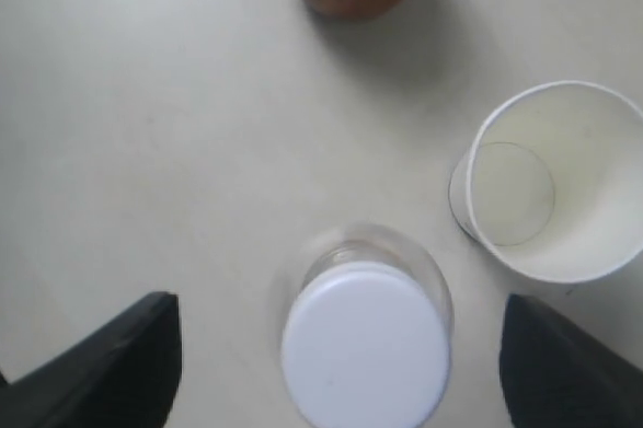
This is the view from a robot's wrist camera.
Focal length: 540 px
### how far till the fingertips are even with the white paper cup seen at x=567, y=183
Along where the gripper points, the separation between its tips and the white paper cup seen at x=567, y=183 is 14.6 cm.

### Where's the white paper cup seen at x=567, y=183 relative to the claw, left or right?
The white paper cup seen at x=567, y=183 lies to the gripper's right.

